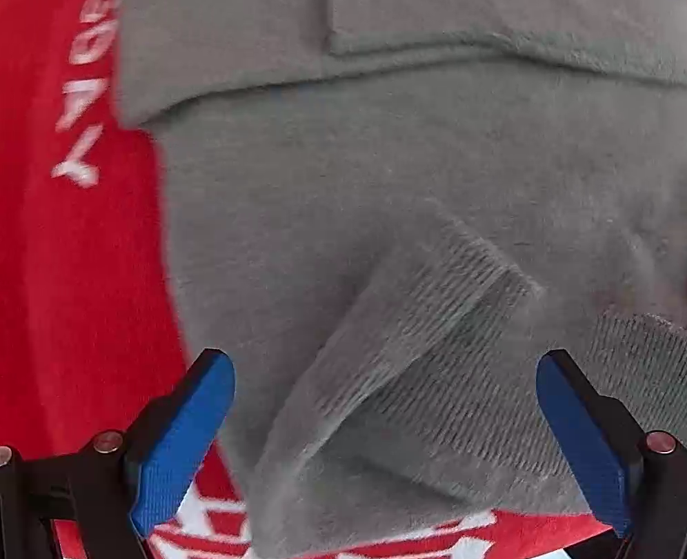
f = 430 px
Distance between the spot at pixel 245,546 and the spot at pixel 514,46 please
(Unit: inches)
11.4 in

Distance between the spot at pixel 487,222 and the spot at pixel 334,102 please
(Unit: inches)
3.3 in

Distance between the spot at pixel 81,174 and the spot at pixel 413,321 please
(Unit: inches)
7.3 in

